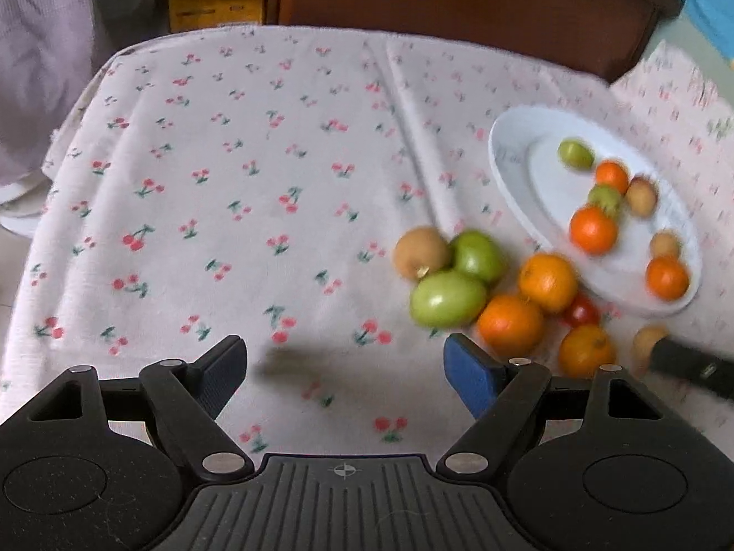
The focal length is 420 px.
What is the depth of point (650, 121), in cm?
38.1
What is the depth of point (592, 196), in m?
0.249
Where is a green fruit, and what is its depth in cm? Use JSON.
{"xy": [449, 298], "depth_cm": 17.8}
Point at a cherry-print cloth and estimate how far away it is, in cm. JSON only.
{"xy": [241, 180], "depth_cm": 23.3}
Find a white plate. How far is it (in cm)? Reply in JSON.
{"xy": [541, 190], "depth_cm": 26.4}
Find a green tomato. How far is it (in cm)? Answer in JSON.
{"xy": [575, 154], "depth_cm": 27.8}
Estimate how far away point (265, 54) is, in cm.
32.8
